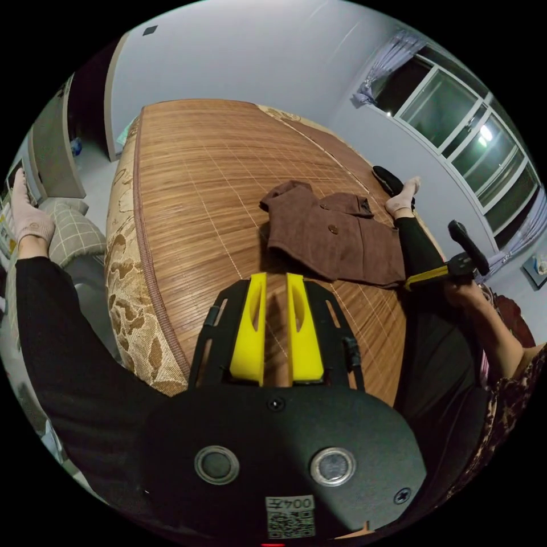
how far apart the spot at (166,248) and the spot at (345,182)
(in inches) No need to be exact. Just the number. 26
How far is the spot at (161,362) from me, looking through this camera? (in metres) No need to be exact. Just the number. 0.14
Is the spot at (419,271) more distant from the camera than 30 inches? no
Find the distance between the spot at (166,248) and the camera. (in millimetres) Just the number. 192
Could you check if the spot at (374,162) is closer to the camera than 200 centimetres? yes
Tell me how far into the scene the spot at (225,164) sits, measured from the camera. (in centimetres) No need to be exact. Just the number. 32
